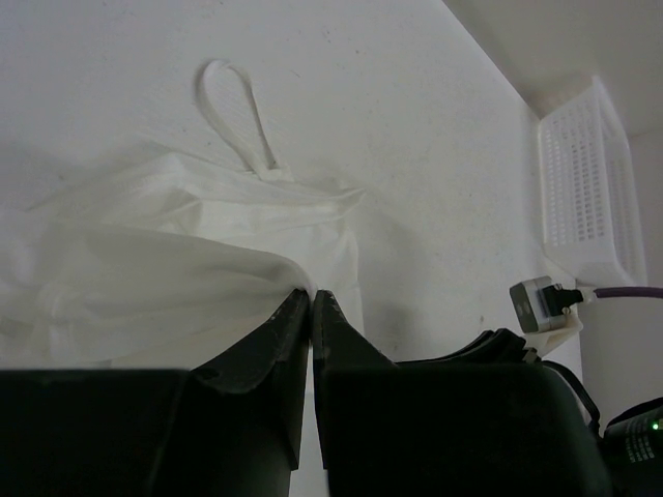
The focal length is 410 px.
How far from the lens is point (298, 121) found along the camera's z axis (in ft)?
1.099

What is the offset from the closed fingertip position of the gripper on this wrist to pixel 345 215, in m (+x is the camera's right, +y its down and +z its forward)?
(0.024, -0.050, 0.206)

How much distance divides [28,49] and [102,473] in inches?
10.24

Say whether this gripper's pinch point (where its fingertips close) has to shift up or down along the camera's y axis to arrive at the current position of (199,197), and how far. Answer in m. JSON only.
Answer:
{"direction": "up", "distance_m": 0.053}

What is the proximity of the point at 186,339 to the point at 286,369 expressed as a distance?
0.545ft

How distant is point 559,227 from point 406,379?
0.734 m

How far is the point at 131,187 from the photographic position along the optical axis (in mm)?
224

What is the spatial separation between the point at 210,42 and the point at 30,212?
17.1 centimetres

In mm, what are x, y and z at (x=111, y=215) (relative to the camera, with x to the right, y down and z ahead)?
(-114, -21, 215)

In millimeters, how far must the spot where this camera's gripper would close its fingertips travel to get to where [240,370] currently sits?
73

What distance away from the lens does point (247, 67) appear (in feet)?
1.005

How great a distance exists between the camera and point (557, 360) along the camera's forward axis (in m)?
0.656

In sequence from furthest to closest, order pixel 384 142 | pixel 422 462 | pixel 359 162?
pixel 384 142, pixel 359 162, pixel 422 462

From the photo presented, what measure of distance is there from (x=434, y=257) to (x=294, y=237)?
0.196 m

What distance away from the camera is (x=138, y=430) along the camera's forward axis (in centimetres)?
3.1

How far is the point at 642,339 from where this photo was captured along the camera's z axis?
0.720m

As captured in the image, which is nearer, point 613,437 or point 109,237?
point 109,237

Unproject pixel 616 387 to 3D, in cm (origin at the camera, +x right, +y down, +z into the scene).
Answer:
(53.2, 24.2, 72.4)

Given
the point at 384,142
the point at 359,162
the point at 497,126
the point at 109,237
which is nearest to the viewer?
the point at 109,237

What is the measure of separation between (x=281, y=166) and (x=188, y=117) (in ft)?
0.256

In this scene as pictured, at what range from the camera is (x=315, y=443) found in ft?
0.981

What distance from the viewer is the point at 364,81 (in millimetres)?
405

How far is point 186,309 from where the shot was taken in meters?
0.231

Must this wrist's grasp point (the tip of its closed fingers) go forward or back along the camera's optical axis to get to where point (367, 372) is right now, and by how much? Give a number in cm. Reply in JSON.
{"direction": "back", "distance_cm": 11.5}

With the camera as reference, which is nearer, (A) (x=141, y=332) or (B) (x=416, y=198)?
(A) (x=141, y=332)

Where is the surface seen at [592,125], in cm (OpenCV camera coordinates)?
(43.9, -21.0, 65.3)

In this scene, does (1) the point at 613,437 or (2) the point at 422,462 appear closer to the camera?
(2) the point at 422,462
